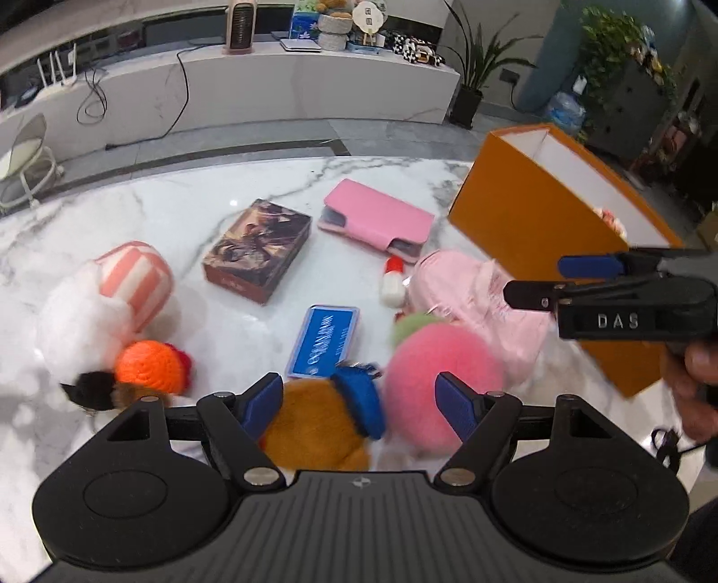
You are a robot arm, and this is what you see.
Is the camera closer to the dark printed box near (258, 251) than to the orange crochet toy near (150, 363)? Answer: no
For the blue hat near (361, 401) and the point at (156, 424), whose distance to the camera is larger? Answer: The blue hat near (361, 401) is more distant.
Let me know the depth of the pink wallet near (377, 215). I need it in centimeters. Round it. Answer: I'd say 30 centimeters.
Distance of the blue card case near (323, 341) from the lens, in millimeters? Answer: 228 millimeters.
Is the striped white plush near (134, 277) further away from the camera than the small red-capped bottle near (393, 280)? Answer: no
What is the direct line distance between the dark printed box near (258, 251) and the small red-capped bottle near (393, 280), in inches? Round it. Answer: Roughly 4 inches.
